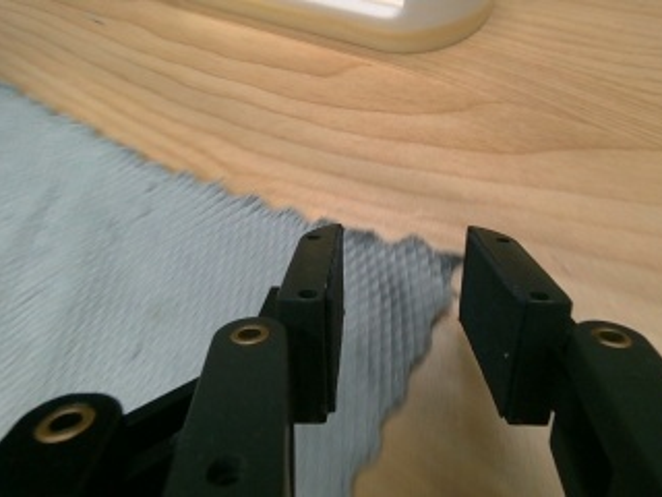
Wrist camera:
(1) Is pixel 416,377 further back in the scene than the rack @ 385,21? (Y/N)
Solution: N
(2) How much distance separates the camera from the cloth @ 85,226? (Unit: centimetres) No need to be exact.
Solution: 16 centimetres
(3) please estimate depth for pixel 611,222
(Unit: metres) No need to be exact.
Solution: 0.12 metres
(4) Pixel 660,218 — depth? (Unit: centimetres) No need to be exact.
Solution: 12 centimetres
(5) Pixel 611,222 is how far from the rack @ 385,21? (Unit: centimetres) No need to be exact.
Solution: 11 centimetres
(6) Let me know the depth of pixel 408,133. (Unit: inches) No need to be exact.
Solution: 6 inches
